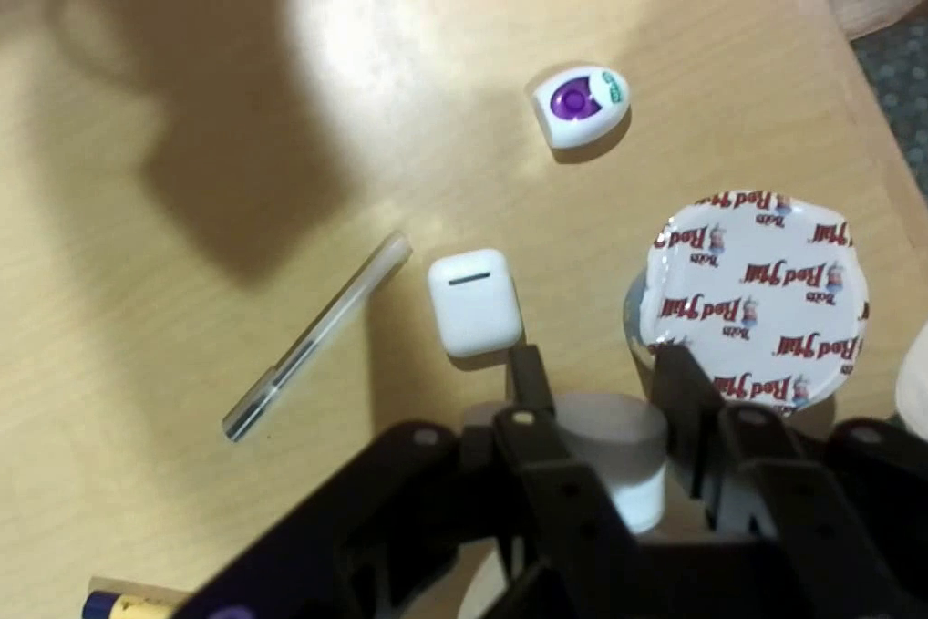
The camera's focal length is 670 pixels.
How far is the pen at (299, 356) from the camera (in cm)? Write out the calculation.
Actual size ≈ 14.5 cm
Edges: (226, 437), (406, 238)
Apparent size = sqrt((406 - 226)^2 + (437 - 238)^2) = 268 px
Distance = focal length * actual size / apparent size = 670 * 14.5 / 268 = 36.2 cm
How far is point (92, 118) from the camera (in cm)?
37.3
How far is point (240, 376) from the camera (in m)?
0.367
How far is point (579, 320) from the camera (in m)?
0.367
